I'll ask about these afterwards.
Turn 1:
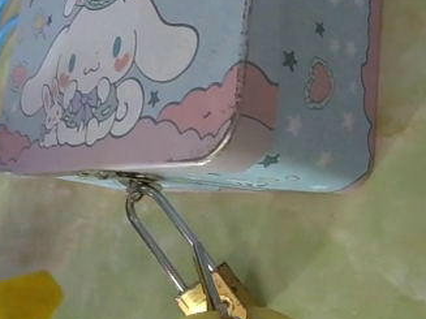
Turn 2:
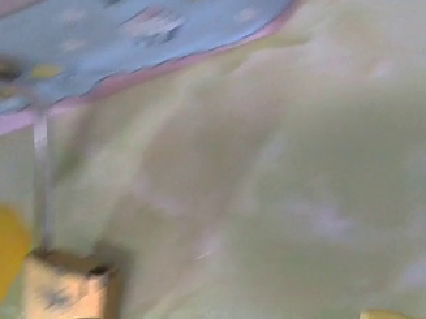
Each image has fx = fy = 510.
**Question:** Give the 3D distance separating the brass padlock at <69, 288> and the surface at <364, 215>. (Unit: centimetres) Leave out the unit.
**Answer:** 8.9

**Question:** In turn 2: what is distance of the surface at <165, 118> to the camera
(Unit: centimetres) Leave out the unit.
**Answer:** 16.6

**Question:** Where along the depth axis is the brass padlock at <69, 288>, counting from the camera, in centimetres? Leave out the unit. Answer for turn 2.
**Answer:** 15.4

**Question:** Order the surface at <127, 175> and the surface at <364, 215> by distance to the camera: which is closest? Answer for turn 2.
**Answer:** surface at <364, 215>

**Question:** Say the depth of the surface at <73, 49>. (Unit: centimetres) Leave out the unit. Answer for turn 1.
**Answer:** 21.4

